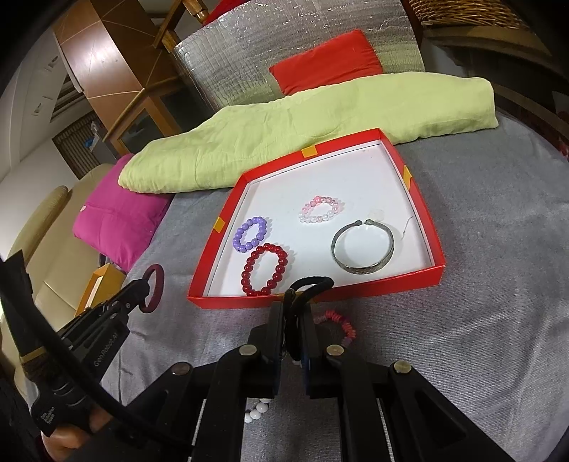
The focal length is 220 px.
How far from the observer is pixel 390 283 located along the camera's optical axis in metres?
0.15

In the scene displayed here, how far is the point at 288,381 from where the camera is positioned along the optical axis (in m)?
0.15

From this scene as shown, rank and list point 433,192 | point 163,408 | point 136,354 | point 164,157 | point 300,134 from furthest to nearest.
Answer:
point 164,157 > point 300,134 > point 136,354 > point 433,192 > point 163,408

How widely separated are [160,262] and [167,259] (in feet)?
0.09

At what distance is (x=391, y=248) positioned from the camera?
186 millimetres

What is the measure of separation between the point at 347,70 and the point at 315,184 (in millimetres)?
617

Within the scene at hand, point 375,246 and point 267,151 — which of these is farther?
point 267,151

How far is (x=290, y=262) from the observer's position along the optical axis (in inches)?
9.18

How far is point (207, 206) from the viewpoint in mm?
435

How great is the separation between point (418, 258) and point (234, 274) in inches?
8.03

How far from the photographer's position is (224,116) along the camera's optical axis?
576mm

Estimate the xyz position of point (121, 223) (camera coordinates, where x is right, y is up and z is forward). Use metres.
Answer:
(-0.440, 0.072, 0.452)

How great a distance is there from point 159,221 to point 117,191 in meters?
0.18

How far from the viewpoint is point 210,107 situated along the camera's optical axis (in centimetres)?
83.5

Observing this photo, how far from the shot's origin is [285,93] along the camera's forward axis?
2.307 feet

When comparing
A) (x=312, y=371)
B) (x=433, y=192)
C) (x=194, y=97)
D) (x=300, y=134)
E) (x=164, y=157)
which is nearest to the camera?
(x=312, y=371)

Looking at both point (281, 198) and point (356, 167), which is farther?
point (281, 198)

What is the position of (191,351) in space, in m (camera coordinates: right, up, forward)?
(-0.112, -0.117, 0.215)

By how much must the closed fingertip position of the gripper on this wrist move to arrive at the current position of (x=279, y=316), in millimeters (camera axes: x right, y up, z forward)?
(-5, 5, -29)

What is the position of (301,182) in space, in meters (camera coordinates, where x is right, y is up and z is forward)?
(0.020, 0.105, 0.325)

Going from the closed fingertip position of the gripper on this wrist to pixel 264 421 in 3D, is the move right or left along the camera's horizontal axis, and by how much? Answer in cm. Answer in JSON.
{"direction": "left", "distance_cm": 2.0}

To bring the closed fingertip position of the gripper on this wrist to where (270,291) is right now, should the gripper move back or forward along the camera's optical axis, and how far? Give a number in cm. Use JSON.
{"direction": "forward", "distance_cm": 8.9}

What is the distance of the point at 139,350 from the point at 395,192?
418 millimetres

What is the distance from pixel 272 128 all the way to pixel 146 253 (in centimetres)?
38.5

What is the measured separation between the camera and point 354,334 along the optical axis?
0.509 ft

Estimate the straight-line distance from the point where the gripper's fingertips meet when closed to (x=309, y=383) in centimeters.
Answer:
6.6

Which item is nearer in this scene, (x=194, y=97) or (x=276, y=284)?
(x=276, y=284)
